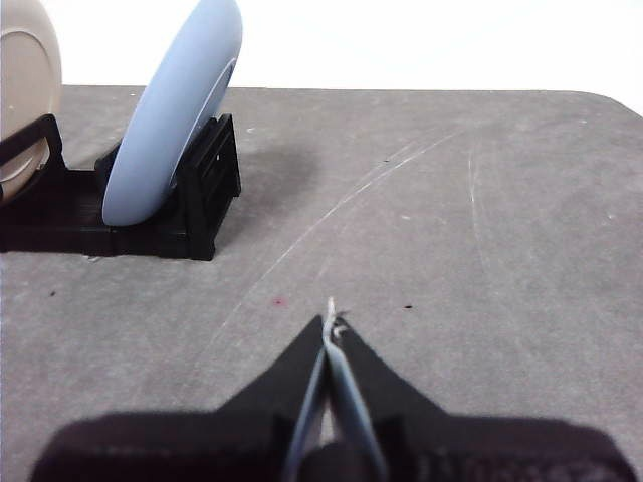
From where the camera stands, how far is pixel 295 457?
0.079 m

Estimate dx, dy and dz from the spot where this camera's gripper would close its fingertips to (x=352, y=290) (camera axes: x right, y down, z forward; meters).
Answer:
(0.016, 0.011, 0.192)

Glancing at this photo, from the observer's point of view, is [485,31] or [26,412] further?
[485,31]

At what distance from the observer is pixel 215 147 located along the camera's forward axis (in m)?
0.356

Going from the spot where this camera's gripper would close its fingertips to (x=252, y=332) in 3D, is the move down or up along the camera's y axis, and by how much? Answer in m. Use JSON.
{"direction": "down", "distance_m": 0.034}

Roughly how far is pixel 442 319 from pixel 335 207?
0.541 feet

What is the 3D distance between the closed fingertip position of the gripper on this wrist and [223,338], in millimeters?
170

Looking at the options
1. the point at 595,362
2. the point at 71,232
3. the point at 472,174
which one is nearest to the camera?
the point at 595,362

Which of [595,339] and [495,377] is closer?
[495,377]

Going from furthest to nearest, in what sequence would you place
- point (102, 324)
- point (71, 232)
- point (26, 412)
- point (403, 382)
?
1. point (71, 232)
2. point (102, 324)
3. point (26, 412)
4. point (403, 382)

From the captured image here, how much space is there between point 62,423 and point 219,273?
0.138 meters

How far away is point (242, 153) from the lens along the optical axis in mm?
524

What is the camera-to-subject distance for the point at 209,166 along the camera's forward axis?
1.134ft

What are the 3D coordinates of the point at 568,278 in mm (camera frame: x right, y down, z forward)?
(176, 29, 336)

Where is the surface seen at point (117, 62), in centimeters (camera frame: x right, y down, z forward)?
(-33.6, -28.0, 72.0)

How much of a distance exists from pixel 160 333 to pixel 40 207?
0.678ft

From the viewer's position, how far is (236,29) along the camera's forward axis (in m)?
0.313

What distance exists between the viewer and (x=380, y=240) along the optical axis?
0.379 metres

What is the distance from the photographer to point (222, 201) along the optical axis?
39.4cm

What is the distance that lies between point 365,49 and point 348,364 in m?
0.692

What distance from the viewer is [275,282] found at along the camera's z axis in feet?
1.091

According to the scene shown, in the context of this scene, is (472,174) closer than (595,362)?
No

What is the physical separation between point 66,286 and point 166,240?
0.074 meters

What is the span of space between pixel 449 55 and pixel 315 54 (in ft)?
0.684

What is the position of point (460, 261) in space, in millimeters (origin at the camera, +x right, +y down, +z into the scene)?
(103, 17, 355)

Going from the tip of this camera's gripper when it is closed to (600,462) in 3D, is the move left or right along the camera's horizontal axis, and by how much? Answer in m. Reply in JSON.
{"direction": "right", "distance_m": 0.032}

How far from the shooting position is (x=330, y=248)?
36.9 cm
